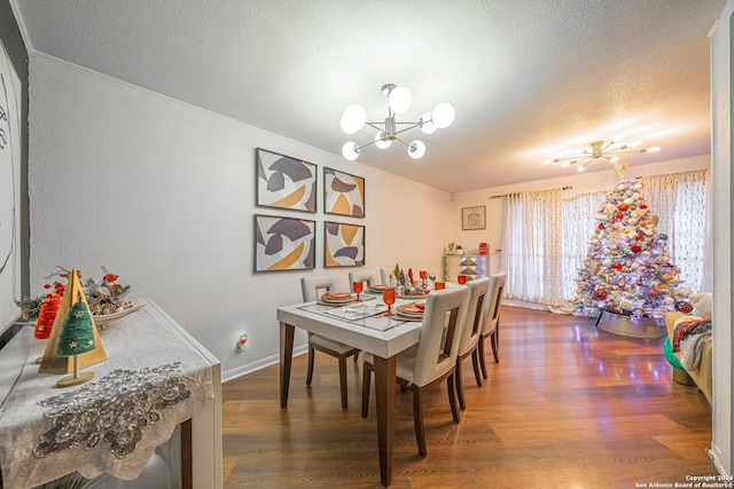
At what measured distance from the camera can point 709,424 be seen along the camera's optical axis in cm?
167

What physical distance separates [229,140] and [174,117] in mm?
413

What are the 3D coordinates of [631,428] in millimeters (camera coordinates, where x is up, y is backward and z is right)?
(-1187, -1675, 1699)

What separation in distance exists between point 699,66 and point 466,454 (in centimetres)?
287

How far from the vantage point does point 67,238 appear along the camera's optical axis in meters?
1.64

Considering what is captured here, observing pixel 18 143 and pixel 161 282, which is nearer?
pixel 18 143

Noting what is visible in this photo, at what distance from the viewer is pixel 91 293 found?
3.79 feet

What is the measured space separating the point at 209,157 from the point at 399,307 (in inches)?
80.0

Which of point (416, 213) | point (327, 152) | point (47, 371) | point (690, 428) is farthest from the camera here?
point (416, 213)

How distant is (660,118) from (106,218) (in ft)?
15.2

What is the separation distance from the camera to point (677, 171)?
11.8 ft

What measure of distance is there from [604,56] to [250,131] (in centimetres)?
273

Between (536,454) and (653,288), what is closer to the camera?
(536,454)

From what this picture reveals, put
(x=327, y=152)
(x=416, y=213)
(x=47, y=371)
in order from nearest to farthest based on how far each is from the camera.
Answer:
(x=47, y=371) < (x=327, y=152) < (x=416, y=213)

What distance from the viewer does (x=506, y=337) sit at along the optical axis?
3.39m

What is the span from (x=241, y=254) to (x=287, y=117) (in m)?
1.33

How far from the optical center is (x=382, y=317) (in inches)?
66.2

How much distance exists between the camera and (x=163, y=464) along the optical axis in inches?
31.9

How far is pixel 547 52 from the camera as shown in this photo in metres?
1.56

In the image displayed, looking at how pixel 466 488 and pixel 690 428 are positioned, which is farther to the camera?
pixel 690 428

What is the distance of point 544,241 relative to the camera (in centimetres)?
458

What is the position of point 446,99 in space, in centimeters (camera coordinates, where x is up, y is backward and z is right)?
(114, -204, 62)

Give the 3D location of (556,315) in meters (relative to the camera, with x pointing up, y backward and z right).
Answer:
(-1.17, -4.28, 3.12)
